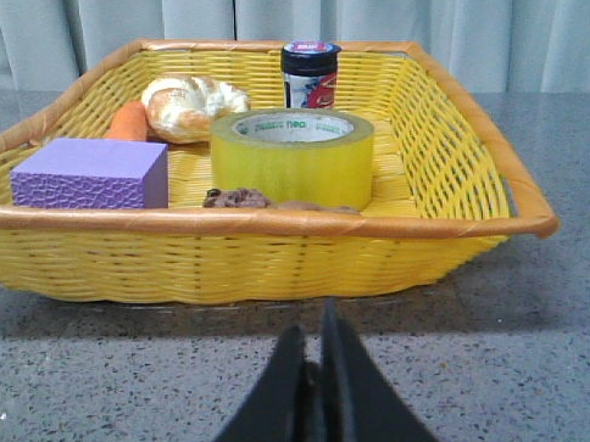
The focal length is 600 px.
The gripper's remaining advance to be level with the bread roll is 39.4cm.
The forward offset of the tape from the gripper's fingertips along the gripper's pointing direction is 24.7cm.
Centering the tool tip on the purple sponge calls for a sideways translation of 10.4cm to the left.
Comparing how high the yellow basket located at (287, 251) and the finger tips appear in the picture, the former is higher.
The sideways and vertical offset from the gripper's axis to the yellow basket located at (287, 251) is 1.3cm to the left and 4.0cm down.
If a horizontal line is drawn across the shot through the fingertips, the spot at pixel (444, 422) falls below it.
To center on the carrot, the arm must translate left.
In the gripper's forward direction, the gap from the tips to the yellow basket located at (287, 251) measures 13.9cm.
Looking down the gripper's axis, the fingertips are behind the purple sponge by 16.9cm.
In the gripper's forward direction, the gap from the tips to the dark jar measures 39.5cm.
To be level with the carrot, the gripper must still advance 34.4cm.
